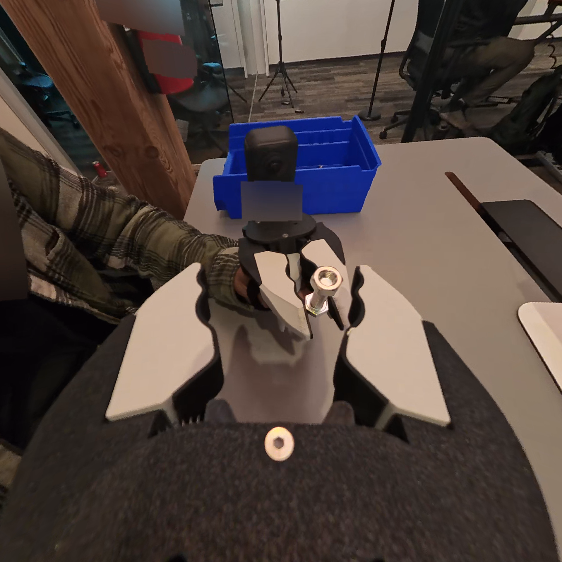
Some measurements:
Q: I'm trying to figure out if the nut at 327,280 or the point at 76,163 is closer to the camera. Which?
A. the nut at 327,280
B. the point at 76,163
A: A. the nut at 327,280
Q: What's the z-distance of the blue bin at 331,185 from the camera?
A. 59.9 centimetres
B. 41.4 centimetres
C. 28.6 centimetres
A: B. 41.4 centimetres
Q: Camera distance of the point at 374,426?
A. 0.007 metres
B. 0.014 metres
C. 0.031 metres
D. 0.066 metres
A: D. 0.066 metres
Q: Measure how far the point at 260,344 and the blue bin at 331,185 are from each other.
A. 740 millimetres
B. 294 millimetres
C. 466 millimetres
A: B. 294 millimetres
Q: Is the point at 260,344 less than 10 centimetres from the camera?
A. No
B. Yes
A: A. No
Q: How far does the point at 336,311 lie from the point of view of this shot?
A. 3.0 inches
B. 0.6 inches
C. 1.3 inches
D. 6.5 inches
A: D. 6.5 inches
